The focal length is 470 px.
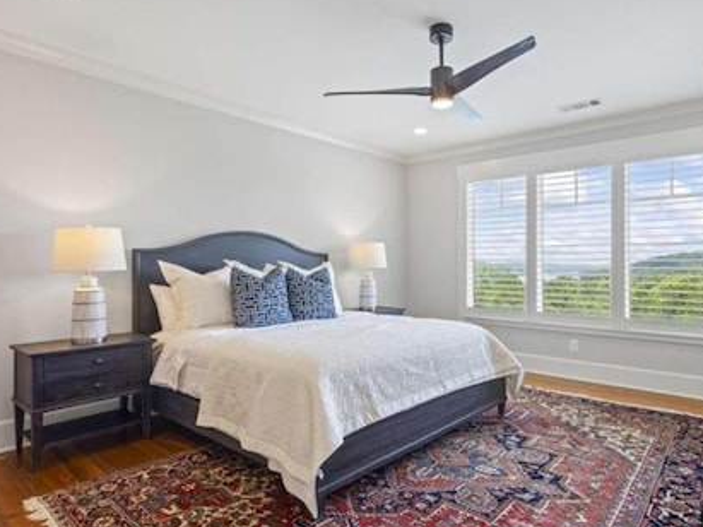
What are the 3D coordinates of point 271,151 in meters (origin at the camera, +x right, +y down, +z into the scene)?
(-0.78, -1.10, 4.78)

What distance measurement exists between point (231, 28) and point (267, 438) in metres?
2.44

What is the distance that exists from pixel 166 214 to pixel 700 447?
168 inches

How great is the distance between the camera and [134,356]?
3.25 m

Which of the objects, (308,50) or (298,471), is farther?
(308,50)

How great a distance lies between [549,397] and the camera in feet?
13.0

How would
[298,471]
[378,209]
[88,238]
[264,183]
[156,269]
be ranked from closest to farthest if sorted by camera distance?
[298,471] < [88,238] < [156,269] < [264,183] < [378,209]

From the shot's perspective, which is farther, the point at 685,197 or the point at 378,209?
the point at 378,209

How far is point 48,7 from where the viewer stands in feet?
9.43

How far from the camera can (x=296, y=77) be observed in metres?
3.76

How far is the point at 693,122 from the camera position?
4.04 metres

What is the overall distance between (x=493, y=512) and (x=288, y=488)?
100 cm

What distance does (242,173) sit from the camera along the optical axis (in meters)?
4.53

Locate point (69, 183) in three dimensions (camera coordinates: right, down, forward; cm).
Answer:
(-198, -55, 352)

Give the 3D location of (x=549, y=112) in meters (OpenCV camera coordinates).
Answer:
(1.89, -1.42, 4.38)

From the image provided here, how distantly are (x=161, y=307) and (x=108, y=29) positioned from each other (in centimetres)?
188

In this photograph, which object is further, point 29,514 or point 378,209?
point 378,209

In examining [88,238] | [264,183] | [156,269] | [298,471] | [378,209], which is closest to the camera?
[298,471]

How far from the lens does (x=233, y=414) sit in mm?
2646

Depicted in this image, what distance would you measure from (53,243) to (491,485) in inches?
125

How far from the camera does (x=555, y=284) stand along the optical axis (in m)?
4.92

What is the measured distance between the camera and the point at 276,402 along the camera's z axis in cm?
238

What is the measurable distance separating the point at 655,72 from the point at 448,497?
341cm
